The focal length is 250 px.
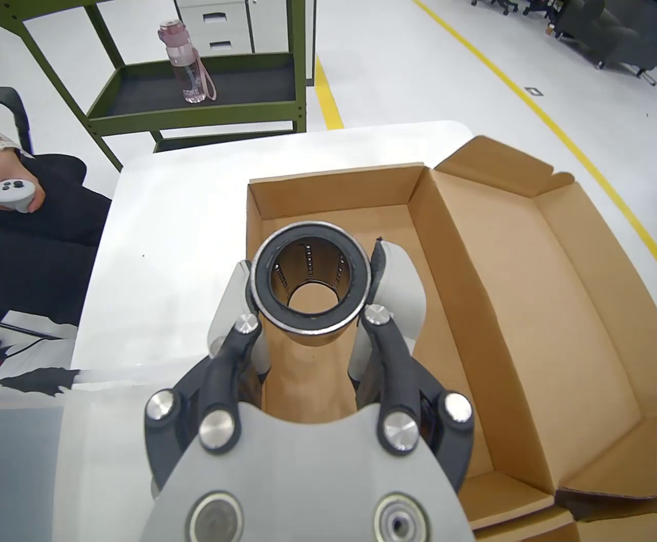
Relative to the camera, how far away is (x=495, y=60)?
1.71m

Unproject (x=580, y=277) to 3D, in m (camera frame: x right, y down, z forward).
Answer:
(0.330, 0.021, 0.284)

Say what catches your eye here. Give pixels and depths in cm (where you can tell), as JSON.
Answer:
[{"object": "pink bottle", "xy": [187, 60], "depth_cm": 68.9}, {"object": "green shelf cart", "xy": [239, 113], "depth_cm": 70.0}, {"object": "metal linear bearing", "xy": [311, 276]}]

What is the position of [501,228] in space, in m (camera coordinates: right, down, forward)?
(0.203, -0.036, 0.265)

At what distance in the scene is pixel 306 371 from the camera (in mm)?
244

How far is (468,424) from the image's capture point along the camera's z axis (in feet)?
0.21

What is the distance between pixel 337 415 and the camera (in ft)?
0.74

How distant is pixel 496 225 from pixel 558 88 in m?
2.34

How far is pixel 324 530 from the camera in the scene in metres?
0.04

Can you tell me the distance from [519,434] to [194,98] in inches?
41.66

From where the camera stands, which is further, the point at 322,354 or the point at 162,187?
the point at 162,187

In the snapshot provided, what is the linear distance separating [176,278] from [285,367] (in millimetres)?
172

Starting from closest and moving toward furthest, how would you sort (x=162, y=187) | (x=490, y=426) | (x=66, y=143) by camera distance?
(x=490, y=426) → (x=162, y=187) → (x=66, y=143)

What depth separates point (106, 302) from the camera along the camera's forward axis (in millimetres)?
287

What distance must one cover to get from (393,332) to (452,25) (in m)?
3.10

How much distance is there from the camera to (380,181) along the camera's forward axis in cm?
29.4

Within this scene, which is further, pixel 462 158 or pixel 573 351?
pixel 462 158

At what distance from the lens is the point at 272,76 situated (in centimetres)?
83.8
